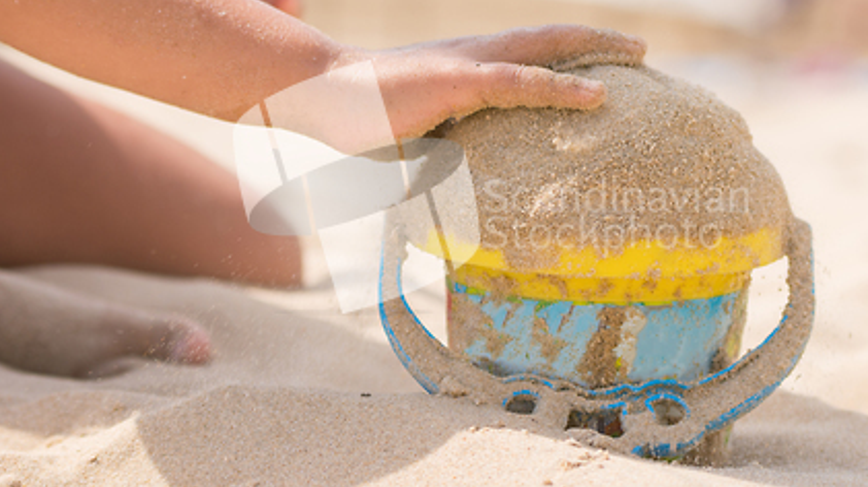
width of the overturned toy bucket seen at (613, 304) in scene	145 millimeters.
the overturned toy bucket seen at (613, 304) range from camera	402 millimeters.
